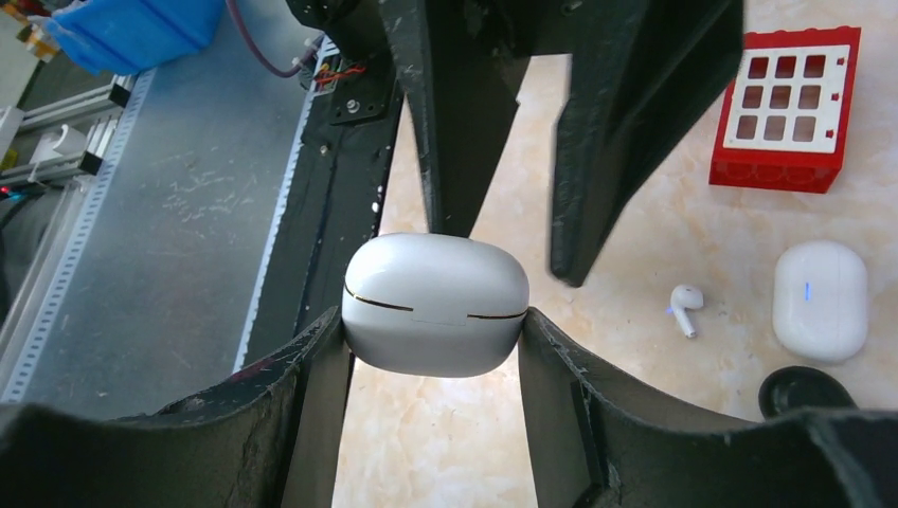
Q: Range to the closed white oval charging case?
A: 0.123m
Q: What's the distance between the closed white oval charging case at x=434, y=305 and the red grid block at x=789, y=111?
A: 0.269m
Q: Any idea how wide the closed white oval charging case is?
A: 0.051m
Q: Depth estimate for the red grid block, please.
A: 0.267m
